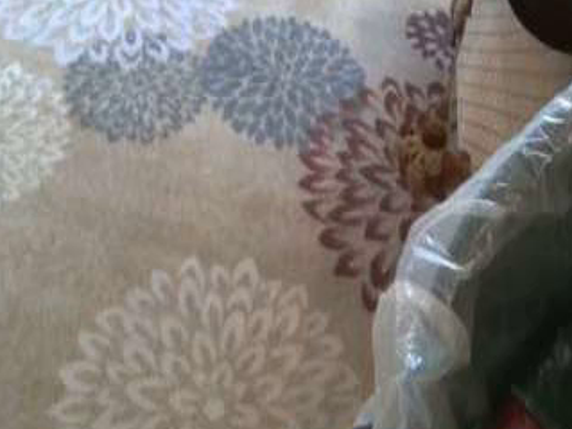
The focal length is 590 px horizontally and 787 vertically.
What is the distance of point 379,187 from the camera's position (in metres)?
1.122

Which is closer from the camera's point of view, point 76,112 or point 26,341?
point 26,341

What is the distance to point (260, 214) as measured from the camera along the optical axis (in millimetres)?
1066

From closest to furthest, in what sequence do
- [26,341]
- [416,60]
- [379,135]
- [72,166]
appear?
[26,341]
[72,166]
[379,135]
[416,60]

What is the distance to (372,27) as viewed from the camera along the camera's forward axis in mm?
1394

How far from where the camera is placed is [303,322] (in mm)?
949

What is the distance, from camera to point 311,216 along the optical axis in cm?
107.3

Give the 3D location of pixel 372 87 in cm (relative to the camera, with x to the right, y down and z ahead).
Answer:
(19.7, -21.3, 128.3)

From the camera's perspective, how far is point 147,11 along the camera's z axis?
53.05 inches

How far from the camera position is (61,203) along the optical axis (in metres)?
1.045

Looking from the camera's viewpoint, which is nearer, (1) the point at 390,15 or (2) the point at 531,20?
(2) the point at 531,20

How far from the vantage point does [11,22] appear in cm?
128.5

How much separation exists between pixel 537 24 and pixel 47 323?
756mm

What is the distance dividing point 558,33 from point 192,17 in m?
0.922

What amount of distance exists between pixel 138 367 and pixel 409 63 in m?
0.803

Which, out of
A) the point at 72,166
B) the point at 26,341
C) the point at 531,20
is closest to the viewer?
the point at 531,20

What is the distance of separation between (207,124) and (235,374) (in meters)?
0.431

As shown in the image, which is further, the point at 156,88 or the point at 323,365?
the point at 156,88

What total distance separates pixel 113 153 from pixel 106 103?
0.349 feet

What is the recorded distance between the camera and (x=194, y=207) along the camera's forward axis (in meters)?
1.064

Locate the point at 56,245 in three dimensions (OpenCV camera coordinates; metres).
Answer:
(-0.368, 0.038, 0.998)

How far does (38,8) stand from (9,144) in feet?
1.033

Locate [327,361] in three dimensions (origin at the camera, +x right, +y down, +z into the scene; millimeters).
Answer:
(69, 175, 912)
